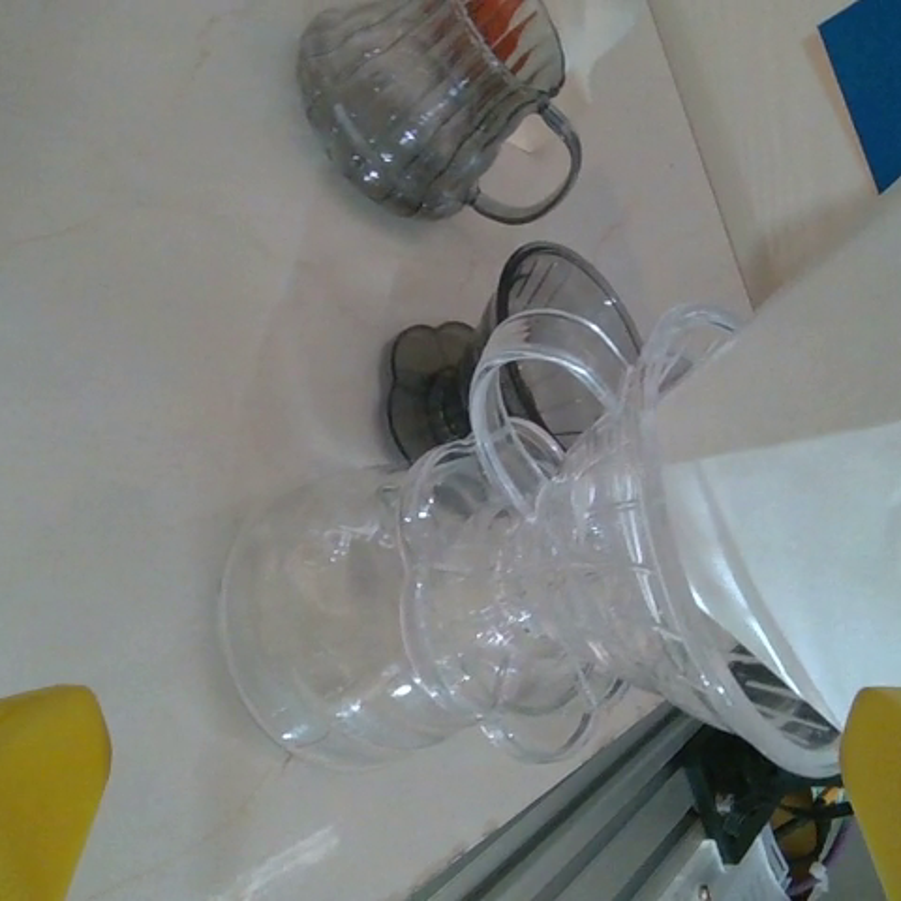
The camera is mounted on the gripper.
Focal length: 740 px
Where does the handle @ (x=496, y=211) lie vertically with respect to the gripper's line of approach, according to the wrist camera?
up by 1.7 cm
left or right for the handle @ (x=496, y=211)
right
